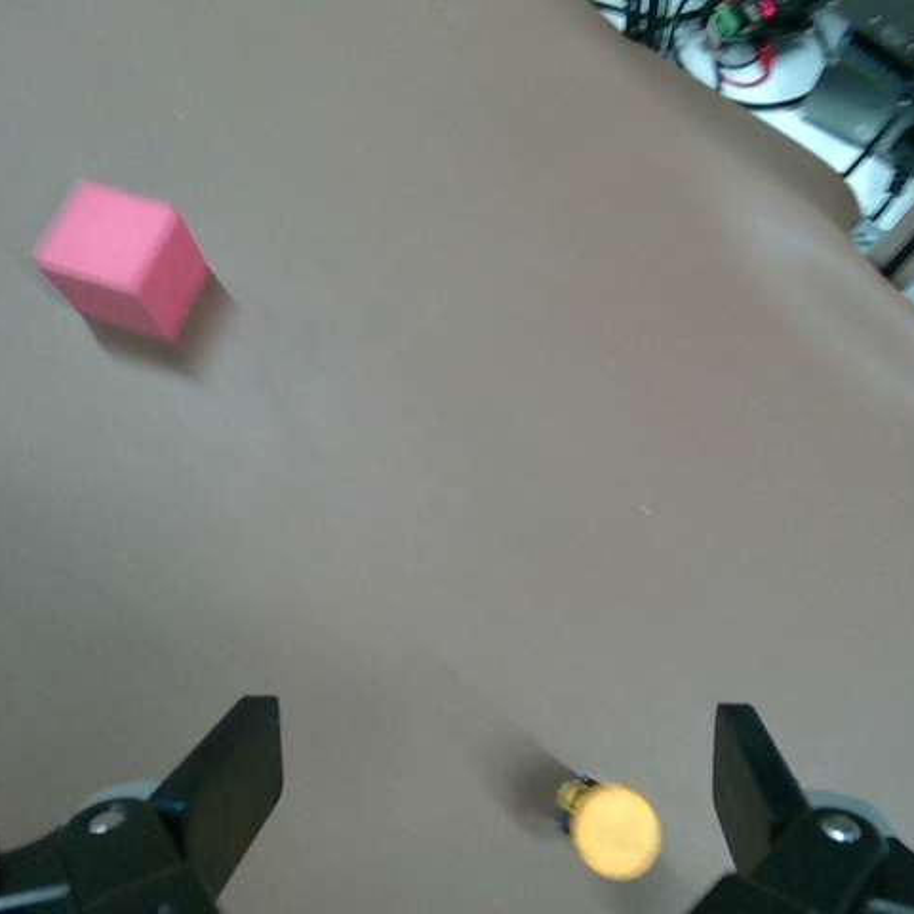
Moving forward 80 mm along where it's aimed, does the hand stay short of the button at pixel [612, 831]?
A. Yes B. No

A.

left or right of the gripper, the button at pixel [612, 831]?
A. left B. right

B.

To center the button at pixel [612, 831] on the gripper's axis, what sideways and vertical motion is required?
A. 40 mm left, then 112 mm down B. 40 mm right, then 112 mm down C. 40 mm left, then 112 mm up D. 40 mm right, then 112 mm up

B.

